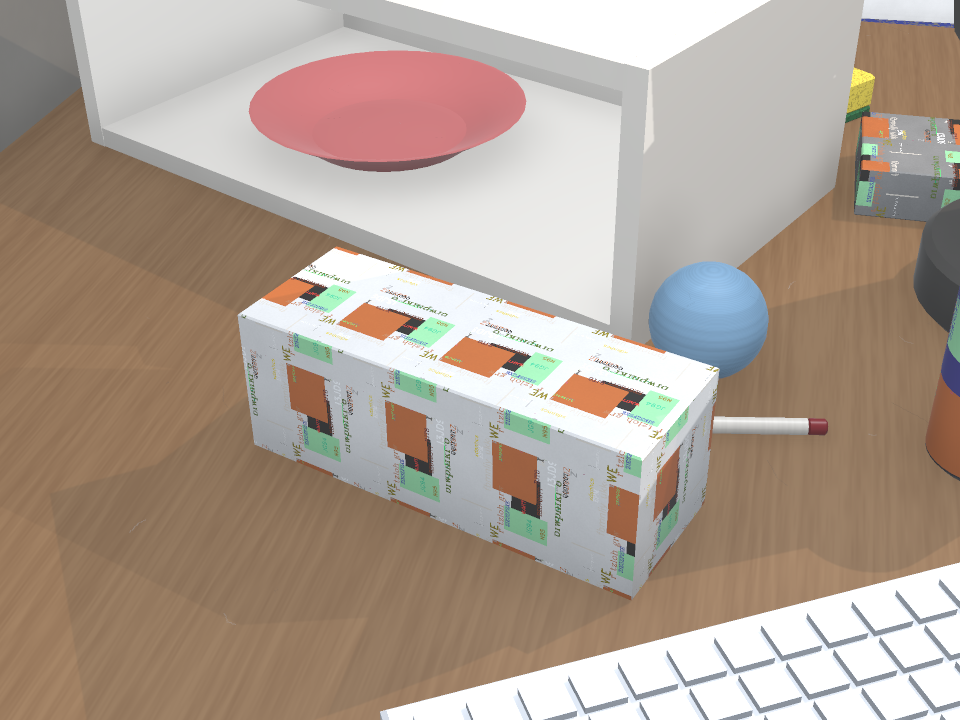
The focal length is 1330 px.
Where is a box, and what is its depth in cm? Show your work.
Pixel: (483, 414)
Edges: (242, 346), (704, 493)
Apparent size = √((704 - 242)² + (493 - 346)²) = 485 px
Actual size ≈ 20.7 cm
Depth = focal length × actual size / apparent size = 1330 × 20.7 / 485 = 56.8 cm
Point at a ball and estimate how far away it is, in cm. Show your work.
Pixel: (710, 316)
Edges: (658, 289), (764, 341)
Apparent size = √((764 - 658)² + (341 - 289)²) = 118 px
Actual size ≈ 5.5 cm
Depth = focal length × actual size / apparent size = 1330 × 5.5 / 118 = 62.0 cm
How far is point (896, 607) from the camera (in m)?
0.50
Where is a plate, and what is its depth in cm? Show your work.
Pixel: (387, 108)
Edges: (249, 111), (524, 111)
Apparent size = 524 - 249 = 275 px
Actual size ≈ 17.2 cm
Depth = focal length × actual size / apparent size = 1330 × 17.2 / 275 = 83.2 cm
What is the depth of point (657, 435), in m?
0.50
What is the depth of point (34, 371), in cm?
66.0
